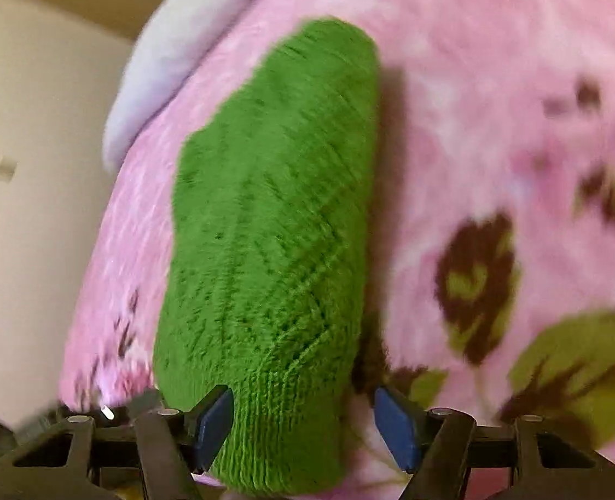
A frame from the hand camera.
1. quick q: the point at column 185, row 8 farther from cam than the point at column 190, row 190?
yes
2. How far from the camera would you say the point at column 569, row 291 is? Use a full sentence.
The point at column 569, row 291 has a depth from the camera of 119 mm.
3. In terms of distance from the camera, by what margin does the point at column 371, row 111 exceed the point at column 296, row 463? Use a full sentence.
The point at column 371, row 111 is farther from the camera than the point at column 296, row 463 by 60 mm.
